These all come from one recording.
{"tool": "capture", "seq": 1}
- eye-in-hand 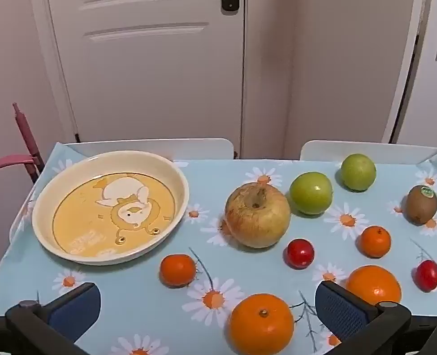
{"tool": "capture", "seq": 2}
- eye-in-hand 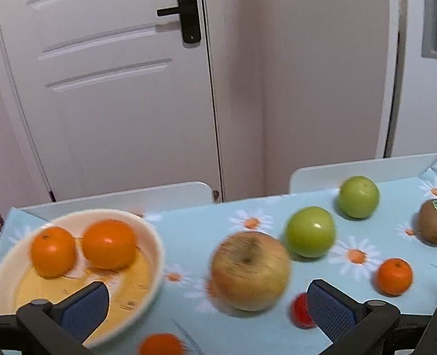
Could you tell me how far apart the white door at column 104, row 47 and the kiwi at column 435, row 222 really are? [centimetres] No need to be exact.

115

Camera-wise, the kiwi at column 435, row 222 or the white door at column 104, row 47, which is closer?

kiwi

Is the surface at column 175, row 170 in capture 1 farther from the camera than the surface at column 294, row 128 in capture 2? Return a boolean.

false

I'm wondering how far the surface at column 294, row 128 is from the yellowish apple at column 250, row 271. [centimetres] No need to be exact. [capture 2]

76

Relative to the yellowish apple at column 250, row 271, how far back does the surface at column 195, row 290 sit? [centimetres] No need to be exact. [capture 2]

6

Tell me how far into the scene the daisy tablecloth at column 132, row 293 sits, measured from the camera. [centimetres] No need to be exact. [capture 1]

33

